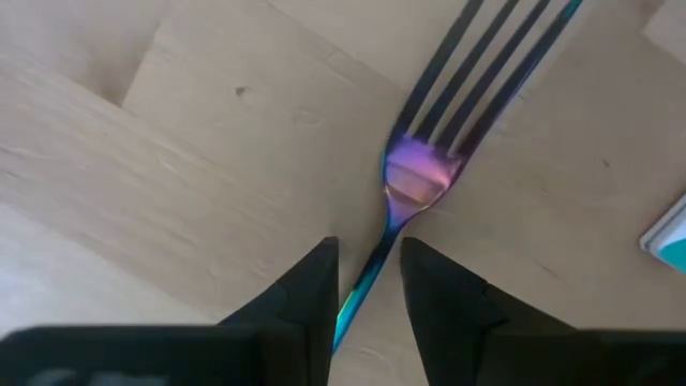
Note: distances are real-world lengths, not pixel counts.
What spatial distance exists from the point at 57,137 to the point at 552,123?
0.441 ft

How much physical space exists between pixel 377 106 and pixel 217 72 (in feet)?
0.141

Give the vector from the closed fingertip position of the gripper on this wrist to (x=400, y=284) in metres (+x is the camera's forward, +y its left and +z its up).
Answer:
(-0.008, -0.006, -0.008)

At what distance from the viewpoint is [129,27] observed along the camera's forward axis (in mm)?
89

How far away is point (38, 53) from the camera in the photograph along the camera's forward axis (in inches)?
3.60

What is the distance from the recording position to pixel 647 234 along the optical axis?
9.4 centimetres

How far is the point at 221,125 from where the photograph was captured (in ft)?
0.306

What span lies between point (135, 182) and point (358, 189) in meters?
0.063

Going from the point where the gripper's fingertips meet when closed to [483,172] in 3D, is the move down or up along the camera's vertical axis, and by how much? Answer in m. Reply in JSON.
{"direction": "up", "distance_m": 0.024}

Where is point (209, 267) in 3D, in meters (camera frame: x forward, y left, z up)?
(0.103, 0.040, -0.022)

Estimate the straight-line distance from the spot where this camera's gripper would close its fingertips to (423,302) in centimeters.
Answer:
2.9

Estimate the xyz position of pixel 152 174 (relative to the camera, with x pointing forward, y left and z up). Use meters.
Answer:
(0.097, 0.054, 0.005)

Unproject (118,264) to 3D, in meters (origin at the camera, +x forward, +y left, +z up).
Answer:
(0.104, 0.068, -0.022)

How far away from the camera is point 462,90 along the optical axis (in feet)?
0.289

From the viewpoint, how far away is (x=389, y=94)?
8.9cm

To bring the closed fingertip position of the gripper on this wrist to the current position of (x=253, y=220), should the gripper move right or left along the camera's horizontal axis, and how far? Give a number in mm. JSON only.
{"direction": "left", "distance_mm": 36}

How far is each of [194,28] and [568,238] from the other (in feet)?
0.375

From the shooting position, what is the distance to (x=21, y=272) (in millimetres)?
107

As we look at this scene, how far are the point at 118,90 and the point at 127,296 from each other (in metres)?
0.062

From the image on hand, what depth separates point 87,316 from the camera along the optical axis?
0.359 feet

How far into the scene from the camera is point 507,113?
0.089 metres

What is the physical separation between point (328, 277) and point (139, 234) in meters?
0.064
